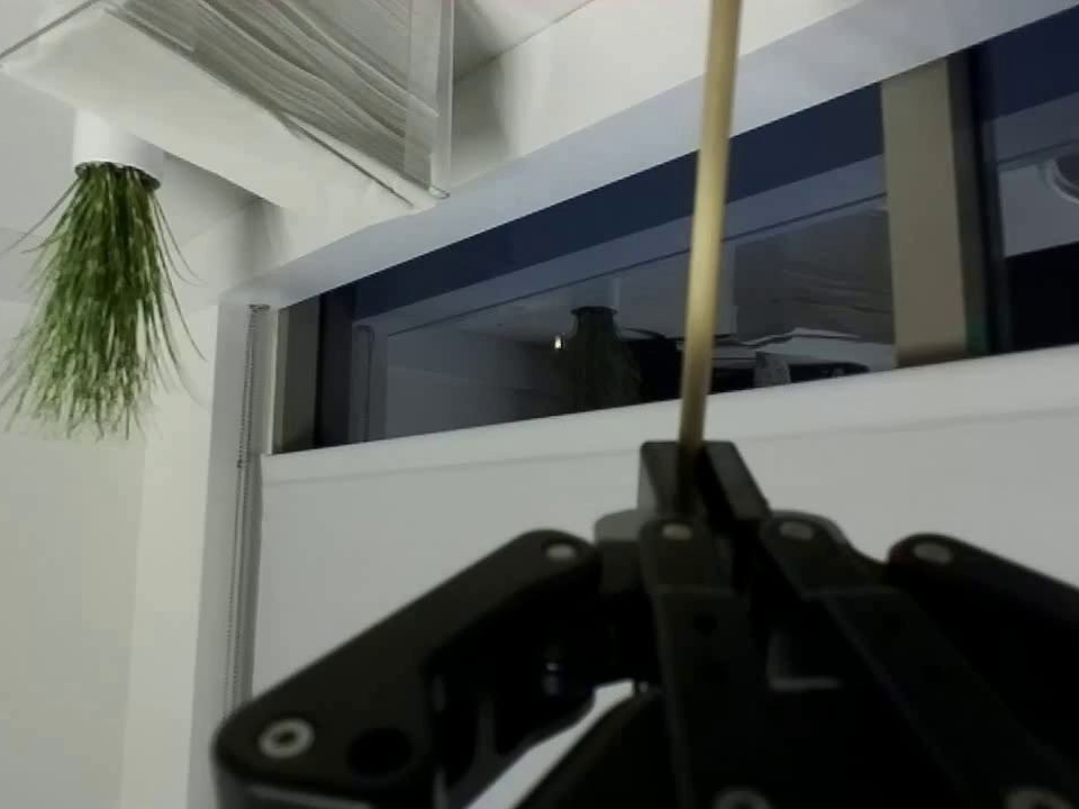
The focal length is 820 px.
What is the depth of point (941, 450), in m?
0.489
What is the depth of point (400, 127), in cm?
55.4
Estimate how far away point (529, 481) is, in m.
0.739
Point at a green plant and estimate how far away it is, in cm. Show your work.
Location: (94, 350)
Endpoints: (74, 433), (145, 174)
Size in pixels = √((145 - 74)² + (433 - 174)²) = 269 px
Actual size ≈ 25.0 cm
Depth = focal length × actual size / size in pixels = 820 × 25.0 / 269 = 76.2 cm
